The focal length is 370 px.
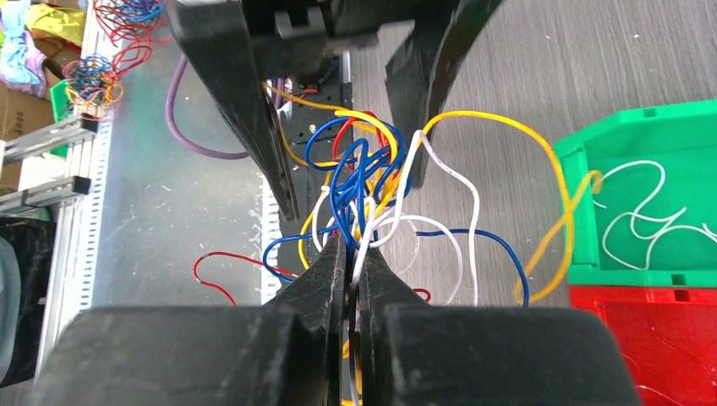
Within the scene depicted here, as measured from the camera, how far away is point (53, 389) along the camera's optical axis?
0.030 m

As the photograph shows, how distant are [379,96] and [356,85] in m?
0.036

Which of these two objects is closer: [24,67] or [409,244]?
[409,244]

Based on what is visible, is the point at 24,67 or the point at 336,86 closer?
the point at 336,86

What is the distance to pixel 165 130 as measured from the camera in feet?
1.885

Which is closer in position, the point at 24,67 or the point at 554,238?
the point at 554,238

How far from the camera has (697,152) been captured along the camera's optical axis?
293mm

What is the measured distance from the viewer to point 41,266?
80.7 centimetres

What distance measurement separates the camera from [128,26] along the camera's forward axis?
62.5 centimetres

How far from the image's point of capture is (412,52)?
0.176 m

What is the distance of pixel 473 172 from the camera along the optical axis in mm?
369

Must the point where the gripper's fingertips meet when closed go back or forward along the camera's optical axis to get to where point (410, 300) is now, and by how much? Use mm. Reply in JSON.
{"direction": "back", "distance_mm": 66}

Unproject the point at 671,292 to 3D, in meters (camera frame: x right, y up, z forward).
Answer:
(0.194, -0.055, 0.225)

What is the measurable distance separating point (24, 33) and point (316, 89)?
251.4 cm

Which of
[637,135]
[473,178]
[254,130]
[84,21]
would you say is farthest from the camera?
[84,21]

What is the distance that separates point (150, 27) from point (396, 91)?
62.5 cm

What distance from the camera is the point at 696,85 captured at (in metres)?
0.305

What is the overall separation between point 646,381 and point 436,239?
19.9 cm

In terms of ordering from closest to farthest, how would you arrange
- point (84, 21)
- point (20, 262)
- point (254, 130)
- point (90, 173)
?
point (254, 130) → point (90, 173) → point (20, 262) → point (84, 21)

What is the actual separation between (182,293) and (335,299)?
0.487 meters

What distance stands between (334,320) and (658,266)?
328 mm

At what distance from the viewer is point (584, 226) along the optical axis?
0.283 meters

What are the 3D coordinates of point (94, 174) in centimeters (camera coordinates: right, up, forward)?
(-46.5, 5.2, 63.3)

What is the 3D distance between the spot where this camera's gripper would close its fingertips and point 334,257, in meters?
0.033

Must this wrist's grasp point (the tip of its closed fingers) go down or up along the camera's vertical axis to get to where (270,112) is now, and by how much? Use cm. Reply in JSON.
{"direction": "up", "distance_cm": 5.6}

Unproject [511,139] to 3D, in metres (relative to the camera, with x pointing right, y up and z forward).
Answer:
(0.148, 0.063, 0.359)

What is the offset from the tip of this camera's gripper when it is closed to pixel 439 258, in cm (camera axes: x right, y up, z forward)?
(8.2, -3.8, 21.8)
